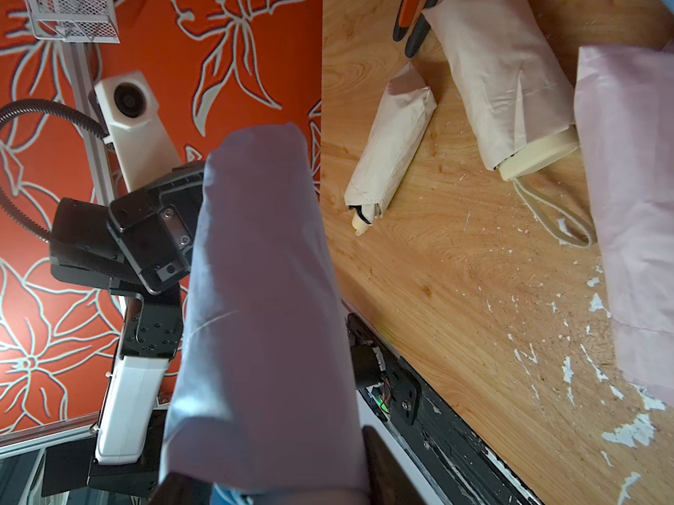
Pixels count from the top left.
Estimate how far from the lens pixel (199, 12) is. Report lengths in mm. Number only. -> 558
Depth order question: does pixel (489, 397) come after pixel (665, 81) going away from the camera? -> Yes
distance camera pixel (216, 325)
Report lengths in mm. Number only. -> 87
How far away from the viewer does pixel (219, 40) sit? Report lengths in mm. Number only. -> 585
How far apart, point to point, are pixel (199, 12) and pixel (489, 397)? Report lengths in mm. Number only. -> 696
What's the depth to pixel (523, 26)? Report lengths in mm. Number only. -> 266
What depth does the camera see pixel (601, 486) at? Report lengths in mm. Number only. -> 290
